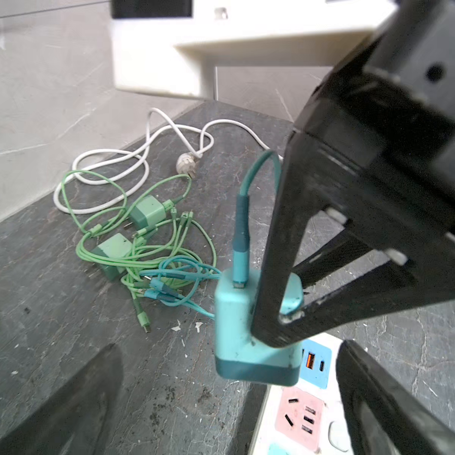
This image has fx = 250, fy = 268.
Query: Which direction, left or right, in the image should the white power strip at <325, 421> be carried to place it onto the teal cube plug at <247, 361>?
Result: Left.
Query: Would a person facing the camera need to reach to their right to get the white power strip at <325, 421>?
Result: No.
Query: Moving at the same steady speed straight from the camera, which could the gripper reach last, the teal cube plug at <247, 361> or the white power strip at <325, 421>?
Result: The white power strip.
